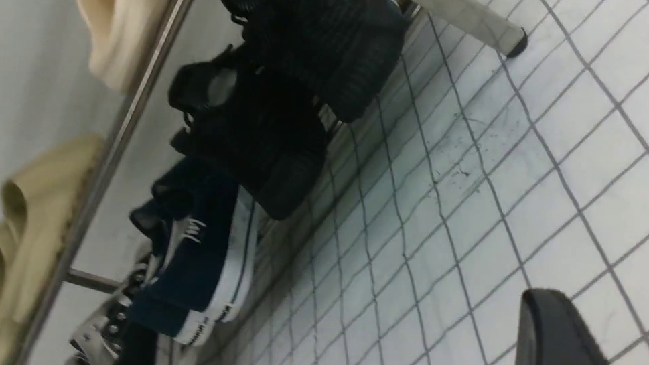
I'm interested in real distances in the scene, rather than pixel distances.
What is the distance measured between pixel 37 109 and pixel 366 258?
1.765 feet

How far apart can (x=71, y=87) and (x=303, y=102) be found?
422mm

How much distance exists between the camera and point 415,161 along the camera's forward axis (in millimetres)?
510

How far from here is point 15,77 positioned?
0.801m

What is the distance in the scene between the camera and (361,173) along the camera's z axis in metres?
0.605

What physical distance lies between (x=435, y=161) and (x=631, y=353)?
0.238 metres

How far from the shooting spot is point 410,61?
59.5cm

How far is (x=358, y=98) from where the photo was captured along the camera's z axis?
49.1 centimetres

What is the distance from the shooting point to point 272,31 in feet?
1.594

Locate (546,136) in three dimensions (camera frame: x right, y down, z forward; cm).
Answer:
(13.7, -2.9, 36.6)

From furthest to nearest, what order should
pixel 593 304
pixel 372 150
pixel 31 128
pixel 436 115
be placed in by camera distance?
pixel 31 128 → pixel 372 150 → pixel 436 115 → pixel 593 304

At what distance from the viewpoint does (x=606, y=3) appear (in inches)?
14.18

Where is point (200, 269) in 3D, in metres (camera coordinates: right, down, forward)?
(-0.109, 0.077, 0.548)

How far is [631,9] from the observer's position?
0.339 meters

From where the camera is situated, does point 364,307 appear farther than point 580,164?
Yes

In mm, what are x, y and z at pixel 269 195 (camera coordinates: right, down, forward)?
(-45, 11, 508)

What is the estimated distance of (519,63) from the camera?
421mm

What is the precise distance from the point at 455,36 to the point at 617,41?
198 millimetres

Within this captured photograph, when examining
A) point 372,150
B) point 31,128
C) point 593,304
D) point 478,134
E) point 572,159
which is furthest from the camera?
point 31,128

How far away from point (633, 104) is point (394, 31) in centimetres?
20.8

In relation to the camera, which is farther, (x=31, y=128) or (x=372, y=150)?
(x=31, y=128)

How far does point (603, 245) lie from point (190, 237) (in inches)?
14.54
